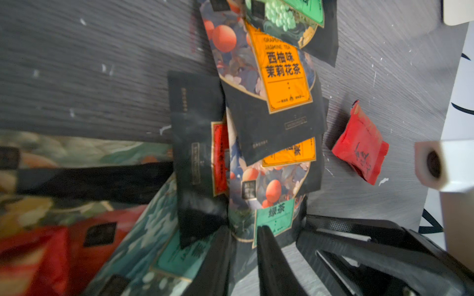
the puffier red sachet at (362, 146) lateral position vs fingertips (m; count left as positive): -0.130
lateral correction for the green label at (275, 212): right
side offset from the jaws to the orange label at (282, 69) (m; count left as positive): -0.025
forward TCP travel left to the orange label at (282, 69) (m): 0.042
forward reach from the fingertips to the puffier red sachet at (362, 146) (m): 0.094
